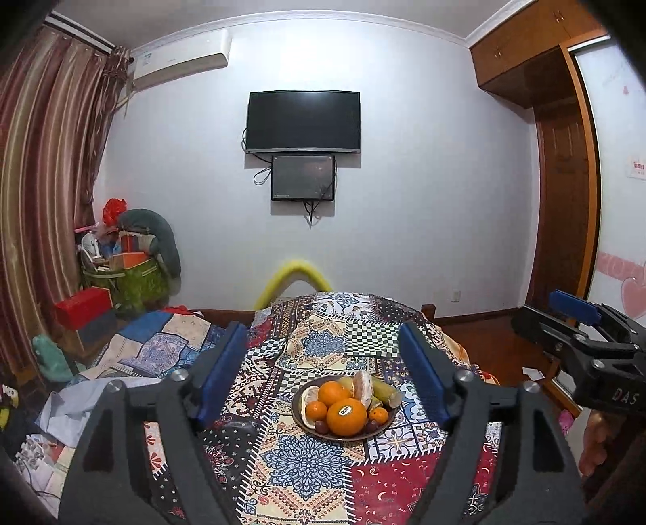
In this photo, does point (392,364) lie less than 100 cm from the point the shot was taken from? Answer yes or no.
yes
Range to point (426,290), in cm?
178
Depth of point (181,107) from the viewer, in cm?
134
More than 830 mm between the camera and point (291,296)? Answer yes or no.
yes
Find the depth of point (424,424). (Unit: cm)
34
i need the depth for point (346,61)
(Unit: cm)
134
